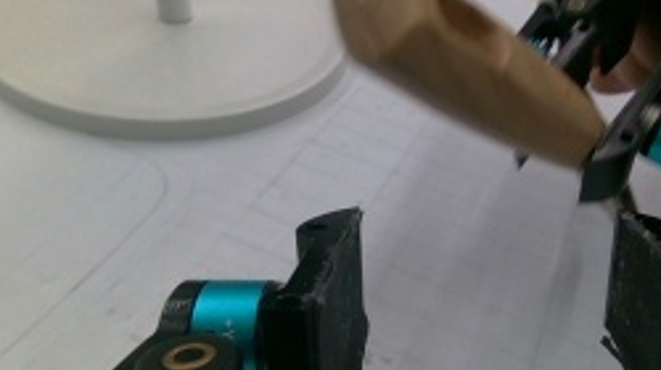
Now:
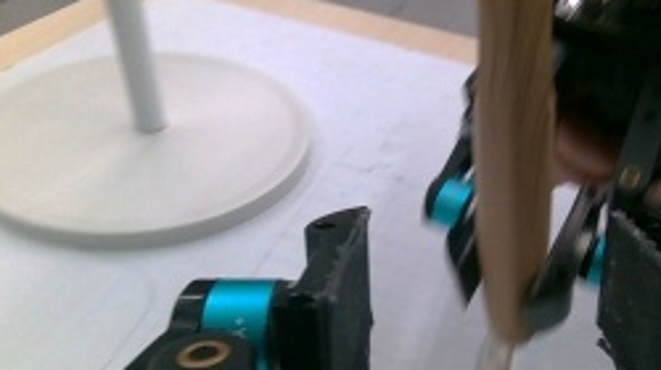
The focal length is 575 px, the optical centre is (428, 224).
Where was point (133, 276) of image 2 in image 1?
[146, 167]
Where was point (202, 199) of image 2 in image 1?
[226, 95]
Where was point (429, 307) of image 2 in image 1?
[467, 232]
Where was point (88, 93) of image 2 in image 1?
out of view
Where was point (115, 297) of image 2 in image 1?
[124, 186]
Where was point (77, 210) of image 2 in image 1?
[90, 92]
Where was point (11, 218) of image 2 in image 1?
[18, 93]
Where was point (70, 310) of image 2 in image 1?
[74, 195]
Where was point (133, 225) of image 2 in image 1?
[149, 114]
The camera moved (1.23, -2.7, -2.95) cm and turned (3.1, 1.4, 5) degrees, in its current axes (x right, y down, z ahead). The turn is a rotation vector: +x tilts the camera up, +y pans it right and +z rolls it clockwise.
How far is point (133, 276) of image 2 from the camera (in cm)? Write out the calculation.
Match in image 1: (146, 167)
Lens distortion: small
With the camera's turn undone = (146, 167) rotated by (-3.1, -1.4, -5) degrees = (127, 223)
Shift in y = 223 - 276 = -53 px
Pixels from centre = 223 - 224 = -1 px
Depth = (focal length * move down - pixels from centre * move ahead) / shift = (575 * (-2.7) - (-1) * (-2.95)) / (-53) = (-1552.5 - 2.95) / (-53) = -1555.45 / (-53) = 29.3 cm
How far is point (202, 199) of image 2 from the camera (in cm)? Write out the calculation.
Match in image 1: (226, 95)
Lens distortion: small
With the camera's turn undone = (226, 95) rotated by (-3.1, -1.4, -5) degrees = (203, 145)
Shift in y = 145 - 199 = -54 px
Pixels from centre = 145 - 224 = -79 px
Depth = (focal length * move down - pixels from centre * move ahead) / shift = (575 * (-2.7) - (-79) * (-2.95)) / (-54) = (-1552.5 - 233.05) / (-54) = -1785.55 / (-54) = 33.1 cm
